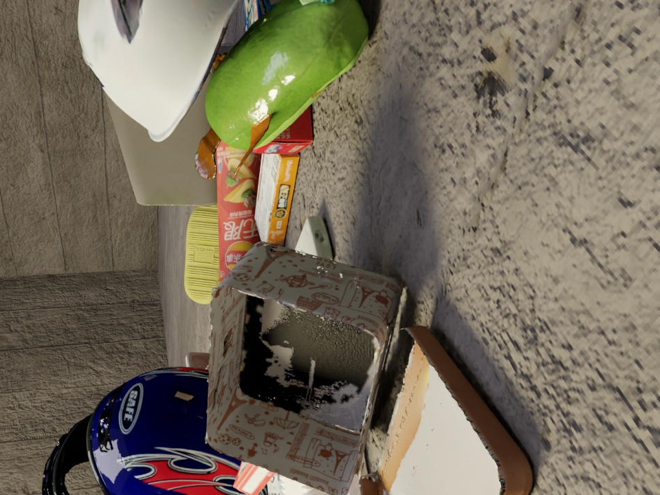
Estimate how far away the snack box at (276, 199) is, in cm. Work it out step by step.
Edge pixels: (281, 154), (266, 242)
Real size across the view ≈ 11.1 cm
Size in pixels = √((281 - 266)² + (242 - 154)²) = 89 px
Focal length ≈ 630 px
Depth = focal length × real size / size in pixels = 630 × 11.1 / 89 = 78.6 cm
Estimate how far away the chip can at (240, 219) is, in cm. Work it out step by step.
Edge pixels: (223, 142), (223, 279)
Real size across the view ≈ 19.4 cm
Size in pixels = 279 - 142 = 137 px
Depth = focal length × real size / size in pixels = 630 × 19.4 / 137 = 89.2 cm
